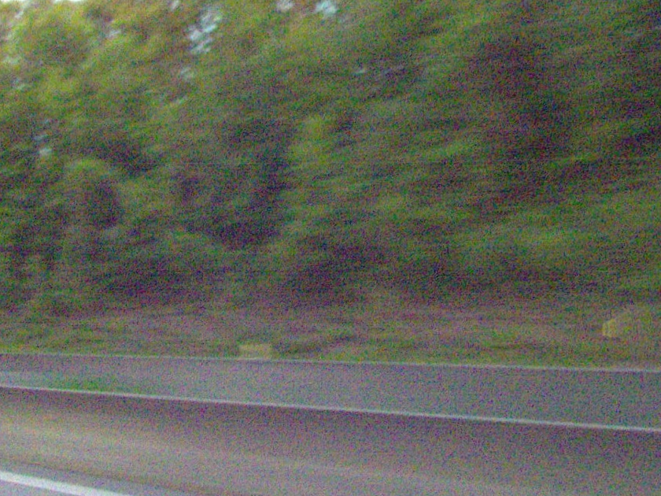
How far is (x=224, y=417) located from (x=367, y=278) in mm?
30188

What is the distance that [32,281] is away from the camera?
5788 centimetres

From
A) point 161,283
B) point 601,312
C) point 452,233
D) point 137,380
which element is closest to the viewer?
point 137,380

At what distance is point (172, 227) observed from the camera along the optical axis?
153 feet

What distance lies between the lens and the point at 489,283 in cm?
3531

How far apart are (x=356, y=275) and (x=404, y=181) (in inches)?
212

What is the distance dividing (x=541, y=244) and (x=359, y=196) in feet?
31.7

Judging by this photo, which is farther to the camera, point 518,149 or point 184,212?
point 184,212

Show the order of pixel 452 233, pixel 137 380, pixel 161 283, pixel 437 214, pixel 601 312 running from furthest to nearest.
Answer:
pixel 161 283
pixel 452 233
pixel 437 214
pixel 601 312
pixel 137 380

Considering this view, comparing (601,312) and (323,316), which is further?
(323,316)

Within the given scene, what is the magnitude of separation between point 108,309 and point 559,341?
28.1m

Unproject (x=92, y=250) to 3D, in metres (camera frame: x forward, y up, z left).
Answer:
(48.21, -0.09, 15.06)

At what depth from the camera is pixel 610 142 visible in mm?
37294

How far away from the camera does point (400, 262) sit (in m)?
36.3

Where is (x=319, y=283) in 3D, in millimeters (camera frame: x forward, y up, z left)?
(40483, -1792, 632)

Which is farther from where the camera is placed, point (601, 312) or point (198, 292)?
point (198, 292)

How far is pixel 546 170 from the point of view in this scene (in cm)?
3878

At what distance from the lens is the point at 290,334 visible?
36934 millimetres

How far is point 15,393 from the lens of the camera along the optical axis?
8704mm

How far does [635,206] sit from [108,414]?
98.5ft

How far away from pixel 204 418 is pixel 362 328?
1080 inches

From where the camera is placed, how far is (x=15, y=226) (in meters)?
53.0

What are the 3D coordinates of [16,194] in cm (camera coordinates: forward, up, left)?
(5592, 397, 2325)
